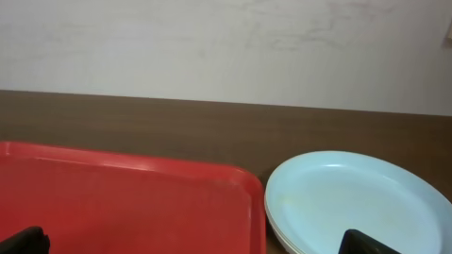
For alignment with the red tray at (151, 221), the direction of travel is left.
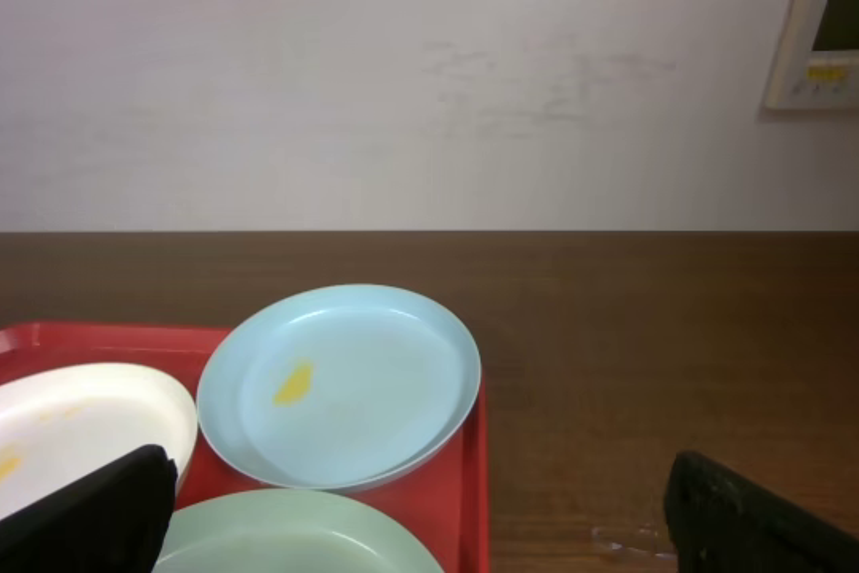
For alignment with the plate at (342, 376), the direction of travel is left.
